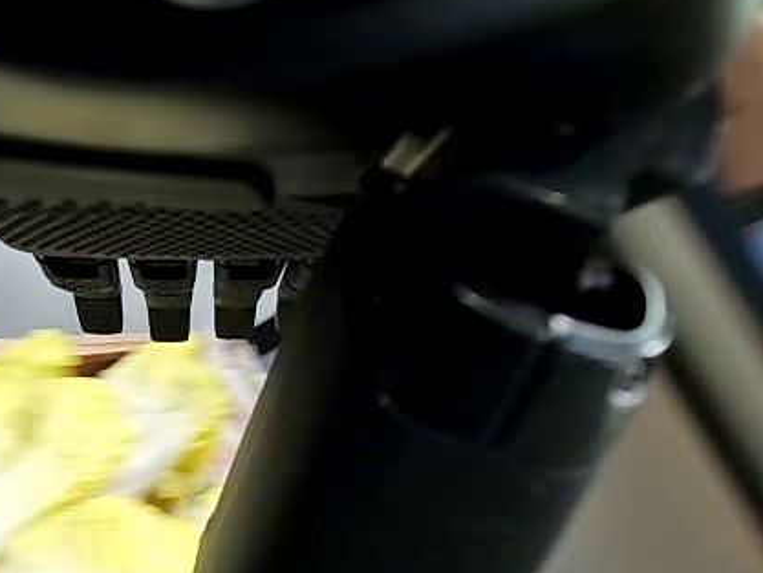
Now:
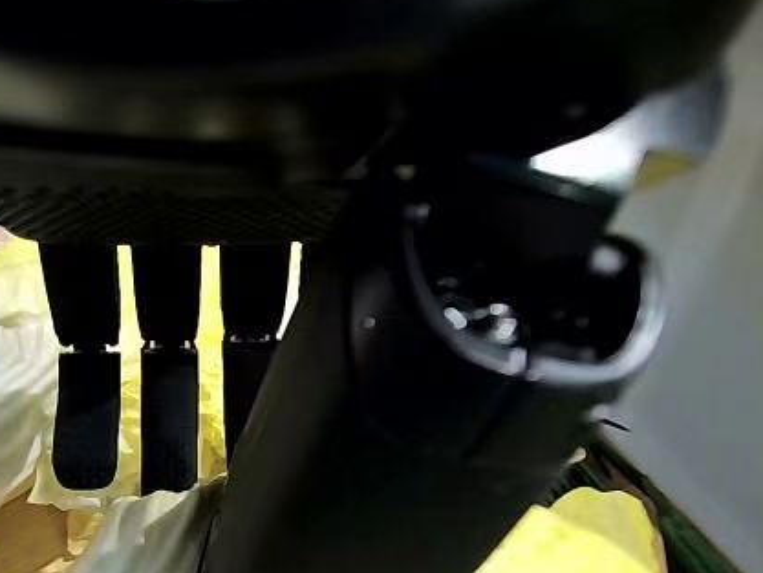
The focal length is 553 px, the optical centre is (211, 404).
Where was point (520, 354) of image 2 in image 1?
on the gripper
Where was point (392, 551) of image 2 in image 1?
on the gripper
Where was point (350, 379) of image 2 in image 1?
on the gripper
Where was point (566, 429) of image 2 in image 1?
on the gripper
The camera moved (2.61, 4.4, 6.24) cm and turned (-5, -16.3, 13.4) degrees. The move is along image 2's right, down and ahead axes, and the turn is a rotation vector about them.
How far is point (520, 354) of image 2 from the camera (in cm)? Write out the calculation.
Same point in image 1: it moves with the camera, so can't triangulate
Depth by eye ≈ 4.8 cm
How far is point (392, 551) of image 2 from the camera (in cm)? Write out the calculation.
Same point in image 1: it moves with the camera, so can't triangulate
Depth by eye ≈ 6.2 cm
